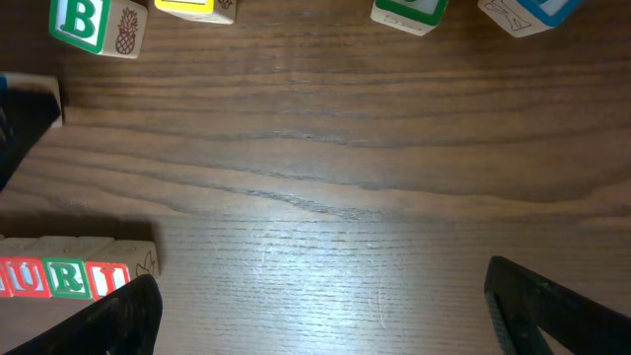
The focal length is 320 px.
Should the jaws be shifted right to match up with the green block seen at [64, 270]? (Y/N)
N.

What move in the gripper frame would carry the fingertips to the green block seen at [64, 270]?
Left 6.3 inches, then down 2.7 inches, then forward 3.4 inches.

